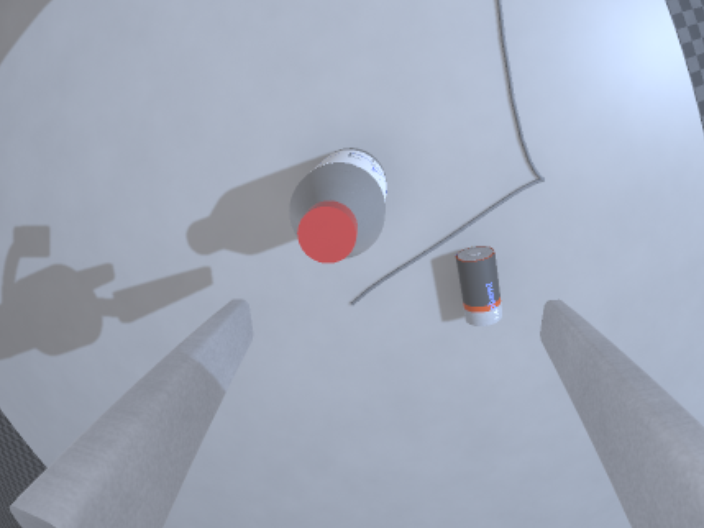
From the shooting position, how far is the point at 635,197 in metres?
0.330

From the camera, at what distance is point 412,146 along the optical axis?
0.334 meters

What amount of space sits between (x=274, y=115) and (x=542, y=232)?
0.812 ft

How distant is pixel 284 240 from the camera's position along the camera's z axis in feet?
1.221

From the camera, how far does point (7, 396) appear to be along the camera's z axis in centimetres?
50.3

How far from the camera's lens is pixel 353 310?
1.284ft

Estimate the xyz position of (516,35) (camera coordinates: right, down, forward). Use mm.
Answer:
(127, -182, 293)

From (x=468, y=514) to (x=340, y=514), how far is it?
16.6 cm

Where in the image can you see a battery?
(480, 286)

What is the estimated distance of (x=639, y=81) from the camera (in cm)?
29.2

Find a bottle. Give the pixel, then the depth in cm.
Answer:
[333, 220], 21.4 cm

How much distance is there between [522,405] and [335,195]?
0.326 m

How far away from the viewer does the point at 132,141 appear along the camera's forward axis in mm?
351

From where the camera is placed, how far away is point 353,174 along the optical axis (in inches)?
9.61

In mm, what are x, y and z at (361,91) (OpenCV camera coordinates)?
(6, -135, 322)
